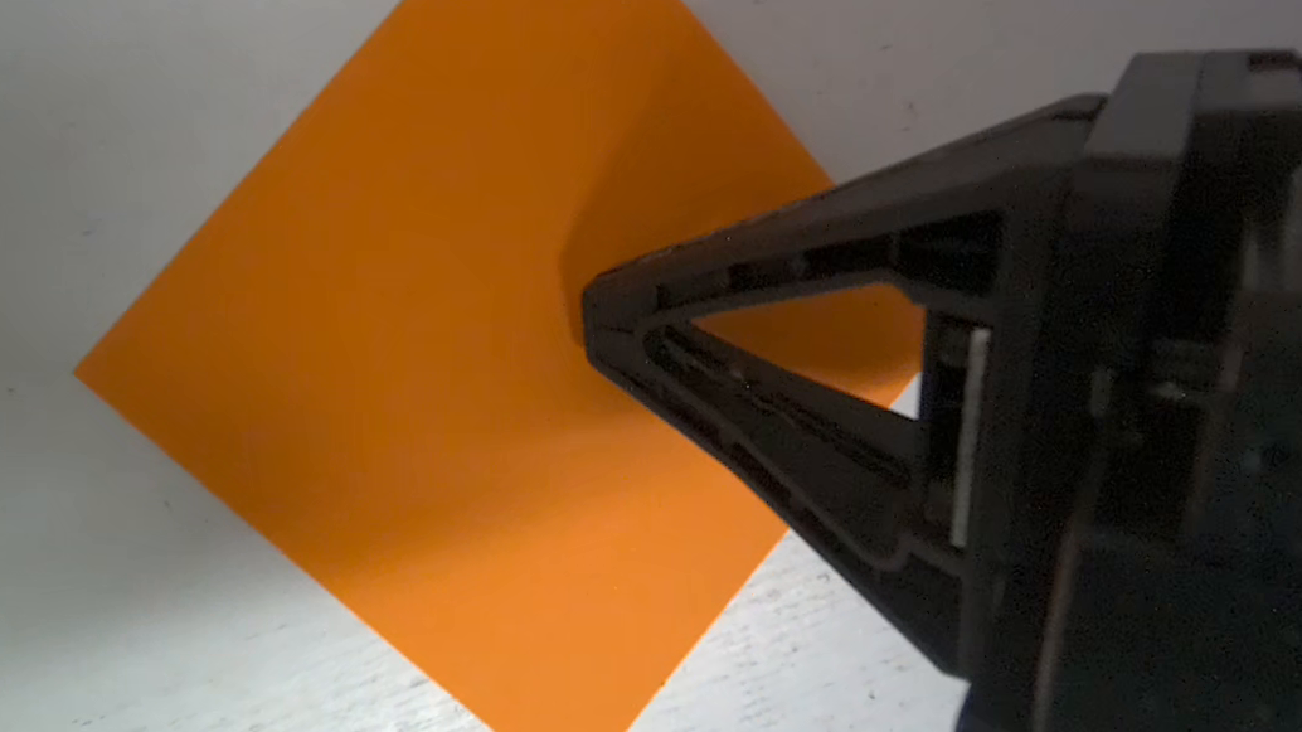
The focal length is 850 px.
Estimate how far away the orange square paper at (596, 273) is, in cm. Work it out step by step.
Real size ~ 11.9 cm
Edges: (322, 585), (758, 91)
Size in pixels = sqrt((758 - 322)**2 + (585 - 91)**2) = 659 px
Depth = focal length * real size / size in pixels = 850 * 11.9 / 659 = 15.3 cm
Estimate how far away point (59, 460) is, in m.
0.14
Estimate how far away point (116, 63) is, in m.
0.14
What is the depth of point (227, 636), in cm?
15.2
